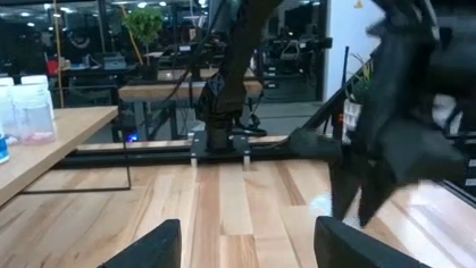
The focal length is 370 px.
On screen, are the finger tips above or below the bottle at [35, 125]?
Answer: below
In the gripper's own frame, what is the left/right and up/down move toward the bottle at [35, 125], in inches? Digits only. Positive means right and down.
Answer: (-8.0, 1.3)
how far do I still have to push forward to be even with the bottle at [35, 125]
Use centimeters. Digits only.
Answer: 29.6
